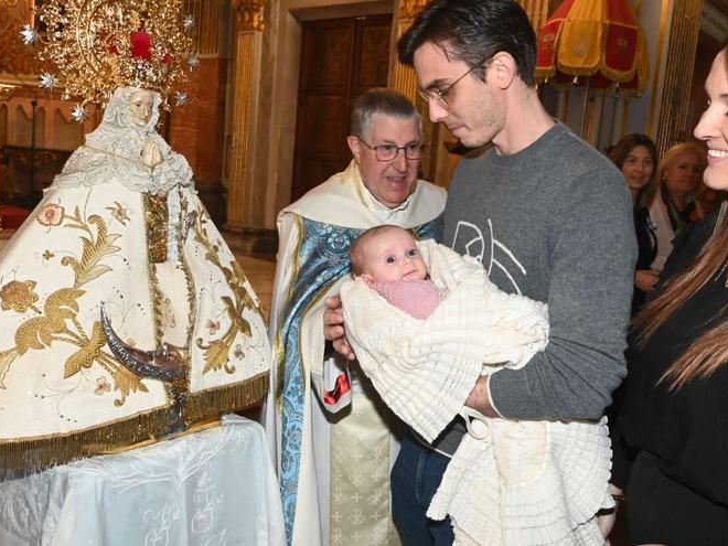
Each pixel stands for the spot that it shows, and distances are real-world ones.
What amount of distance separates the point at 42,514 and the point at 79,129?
27.3 feet

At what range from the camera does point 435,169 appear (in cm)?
683

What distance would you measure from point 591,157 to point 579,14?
12.4ft

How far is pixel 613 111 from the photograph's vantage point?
5.92m

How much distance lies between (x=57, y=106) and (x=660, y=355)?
362 inches

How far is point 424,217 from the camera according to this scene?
2773mm

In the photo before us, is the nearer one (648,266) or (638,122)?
(648,266)

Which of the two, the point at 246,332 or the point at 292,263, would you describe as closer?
the point at 246,332

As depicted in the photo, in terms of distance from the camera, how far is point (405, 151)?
2600mm

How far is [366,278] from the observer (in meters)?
1.72

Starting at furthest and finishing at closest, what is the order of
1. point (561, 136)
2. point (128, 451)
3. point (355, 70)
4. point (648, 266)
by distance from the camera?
point (355, 70) > point (648, 266) > point (128, 451) > point (561, 136)

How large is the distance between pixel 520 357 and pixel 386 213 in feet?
4.58

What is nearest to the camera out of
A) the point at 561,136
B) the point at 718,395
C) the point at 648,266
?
the point at 718,395

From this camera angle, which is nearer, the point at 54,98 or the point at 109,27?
the point at 109,27

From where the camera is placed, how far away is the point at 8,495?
1742mm

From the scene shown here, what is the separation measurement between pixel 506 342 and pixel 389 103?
1.44m

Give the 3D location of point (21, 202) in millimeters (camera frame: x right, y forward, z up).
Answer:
(-4257, 9112, 879)

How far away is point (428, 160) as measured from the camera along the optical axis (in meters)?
6.89

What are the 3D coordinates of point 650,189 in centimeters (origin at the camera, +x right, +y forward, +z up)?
(173, 432, 51)

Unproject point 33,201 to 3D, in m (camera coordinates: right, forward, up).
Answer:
(-4.14, 9.18, 0.90)

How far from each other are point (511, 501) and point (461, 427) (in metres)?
0.26

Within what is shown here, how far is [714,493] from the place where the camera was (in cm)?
123

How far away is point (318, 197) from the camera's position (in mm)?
2653
